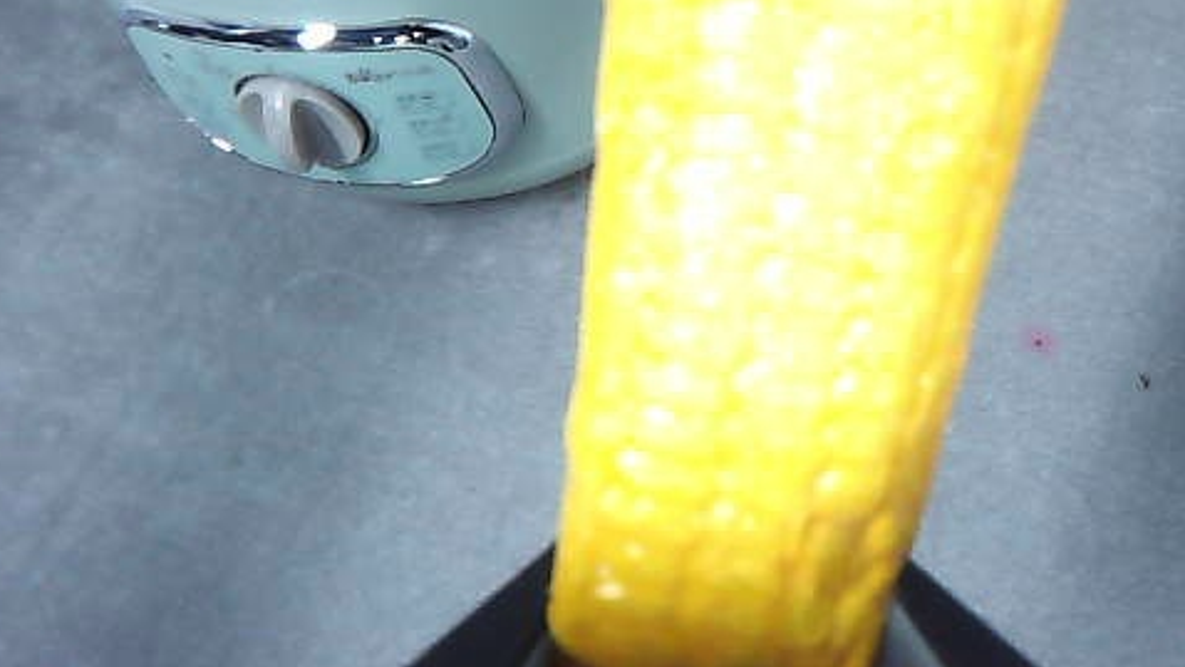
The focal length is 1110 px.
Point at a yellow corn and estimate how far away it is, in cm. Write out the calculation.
Position in the image: (814, 254)
Edges: (584, 314), (967, 349)
Size in the image = sqrt((967 - 584)**2 + (349 - 314)**2) = 385 px
Physical size ~ 3.3 cm
Depth = focal length * physical size / size in the image = 1110 * 3.3 / 385 = 9.5 cm
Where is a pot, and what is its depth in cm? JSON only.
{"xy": [368, 105], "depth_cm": 34.4}
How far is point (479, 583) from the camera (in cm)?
37.3
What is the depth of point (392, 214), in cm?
43.1
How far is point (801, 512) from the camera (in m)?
0.095
